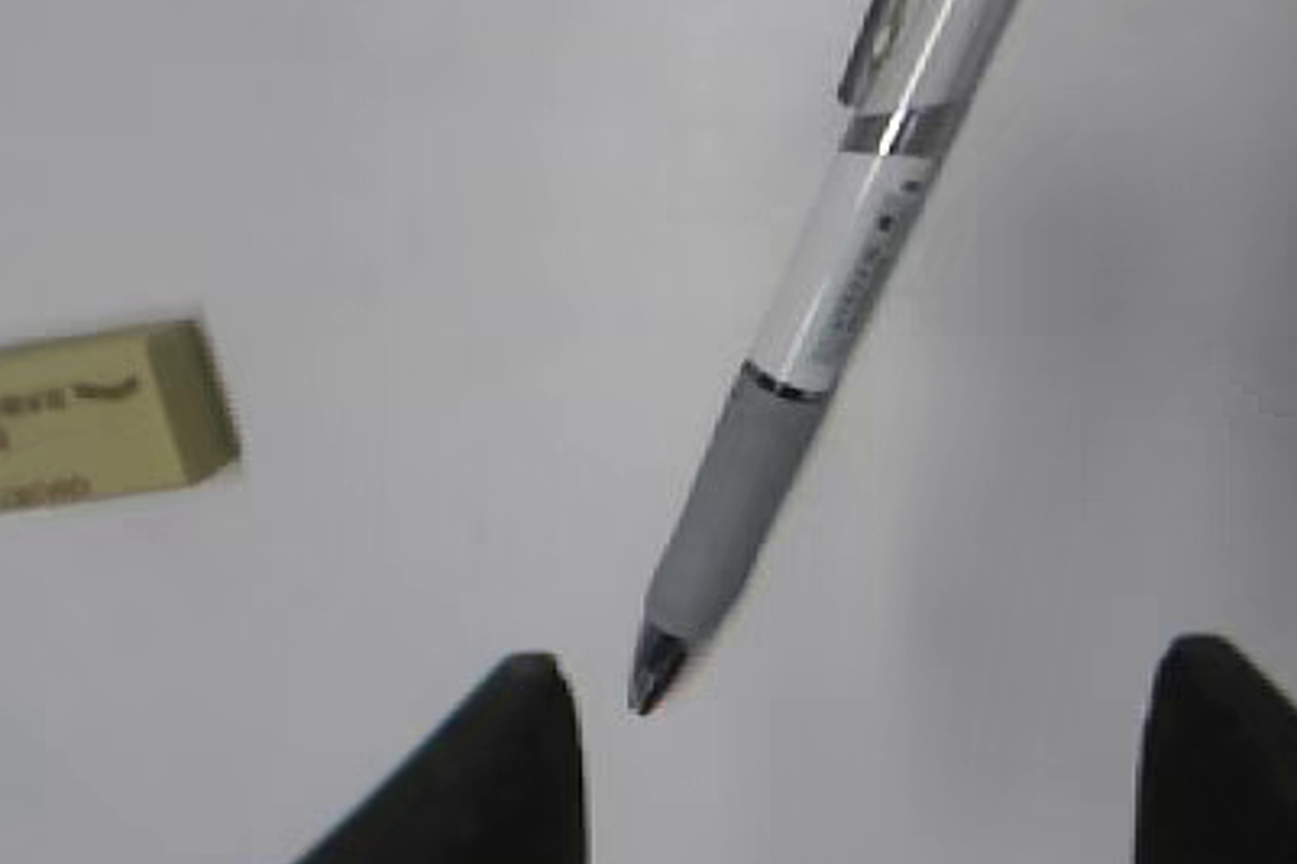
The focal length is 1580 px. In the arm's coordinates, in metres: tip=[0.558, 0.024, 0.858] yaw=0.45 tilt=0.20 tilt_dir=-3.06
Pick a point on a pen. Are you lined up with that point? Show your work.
Pen: at (855, 283)
Spot straight below the gripper: (983, 383)
Offset right in the picture ≈ -0.015 m
Offset up in the picture ≈ 0.014 m
Picture right, in the arm's axes = (cos(yaw), sin(yaw)) = (cos(0.45), sin(0.45)) = (0.900, 0.435)
Picture up, in the arm's axes = (-sin(yaw), cos(yaw)) = (-0.435, 0.900)
Move = offset right · picture right + offset up · picture up = -0.015 · (0.900, 0.435) + 0.014 · (-0.435, 0.900) = (-0.020, 0.006) m
Target = tip + move = (0.558, 0.024) + (-0.020, 0.006) = (0.538, 0.030) m
Distance to move = √((-0.020)² + 0.006²) = 0.021 m
Lined up (within 0.02 m)? 0.021 ≥ 0.02, so no
